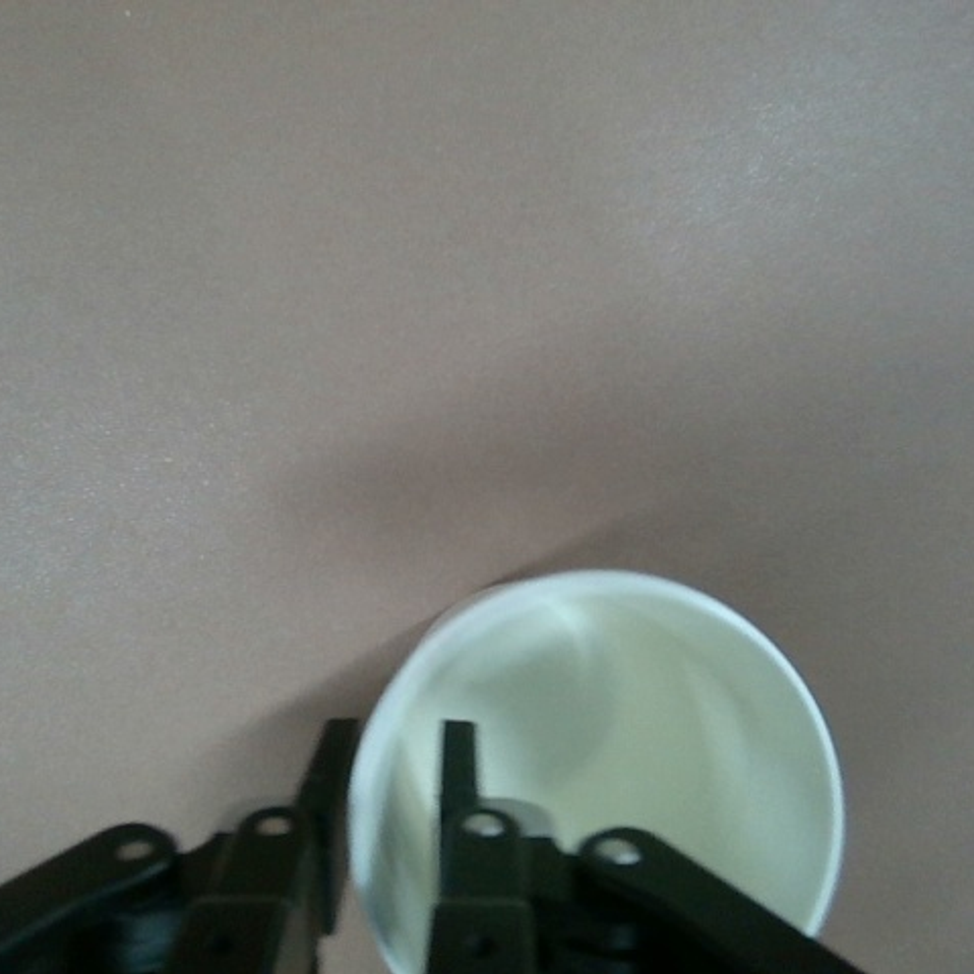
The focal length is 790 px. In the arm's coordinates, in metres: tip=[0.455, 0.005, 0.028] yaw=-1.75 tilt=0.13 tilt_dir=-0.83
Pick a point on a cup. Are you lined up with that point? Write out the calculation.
Cup: pixel (629, 702)
Where the gripper would land: (398, 794)
Gap right in the image: about 0.056 m
Gap up in the image: about 0.013 m
Image right, in the arm's axes = (cos(yaw), sin(yaw)) = (cos(-1.75), sin(-1.75)) = (-0.178, -0.984)
Image up, in the arm's axes = (-sin(yaw), cos(yaw)) = (0.984, -0.178)
Move = gap right * image right + gap up * image up = 0.056 * (-0.178, -0.984) + 0.013 * (0.984, -0.178) = (0.003, -0.057) m
New position = tip + move = (0.455, 0.005) + (0.003, -0.057) = (0.458, -0.052) m
Distance to move = sqrt(0.003^2 + (-0.057)^2) = 0.057 m
Lined up (within 0.02 m)? 0.057 >= 0.02, so no
